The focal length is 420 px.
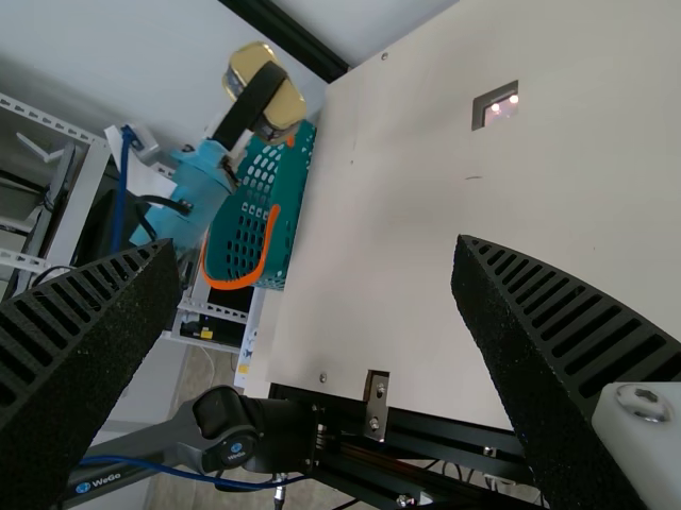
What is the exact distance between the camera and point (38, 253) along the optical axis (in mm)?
1101

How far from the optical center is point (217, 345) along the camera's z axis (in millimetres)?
1607

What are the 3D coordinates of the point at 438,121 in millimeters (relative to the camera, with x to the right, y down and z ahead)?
(138, -188, 590)

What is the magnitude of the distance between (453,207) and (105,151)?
107.5cm

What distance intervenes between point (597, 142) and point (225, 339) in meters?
1.417

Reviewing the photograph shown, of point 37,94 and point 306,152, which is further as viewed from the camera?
point 37,94

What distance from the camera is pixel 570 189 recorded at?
417 mm

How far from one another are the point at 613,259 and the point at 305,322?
1.455ft

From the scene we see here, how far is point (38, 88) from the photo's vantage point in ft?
3.802

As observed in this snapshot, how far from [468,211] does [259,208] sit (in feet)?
2.015

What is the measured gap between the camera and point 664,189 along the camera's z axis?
0.355m

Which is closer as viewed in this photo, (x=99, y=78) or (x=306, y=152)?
(x=306, y=152)

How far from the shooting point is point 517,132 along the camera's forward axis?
485 mm

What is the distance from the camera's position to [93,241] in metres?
1.240

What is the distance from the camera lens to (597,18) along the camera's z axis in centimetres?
45.2

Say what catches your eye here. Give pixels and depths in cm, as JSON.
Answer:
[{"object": "basket", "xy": [287, 228], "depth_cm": 77.7}]

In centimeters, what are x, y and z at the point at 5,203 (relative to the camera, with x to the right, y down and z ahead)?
(-99.5, -15.2, 122.6)

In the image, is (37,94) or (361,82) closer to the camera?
(361,82)
